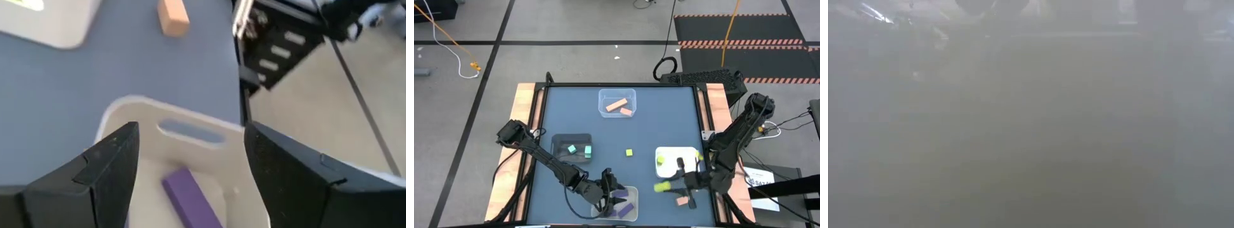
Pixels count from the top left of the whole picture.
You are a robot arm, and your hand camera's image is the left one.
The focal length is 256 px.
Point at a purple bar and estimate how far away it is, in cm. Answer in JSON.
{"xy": [190, 197], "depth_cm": 20.9}
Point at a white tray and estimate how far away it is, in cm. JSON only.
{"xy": [55, 1], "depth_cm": 22.7}
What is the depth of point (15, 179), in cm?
19.2
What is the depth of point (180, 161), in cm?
22.8
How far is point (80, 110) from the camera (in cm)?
24.3
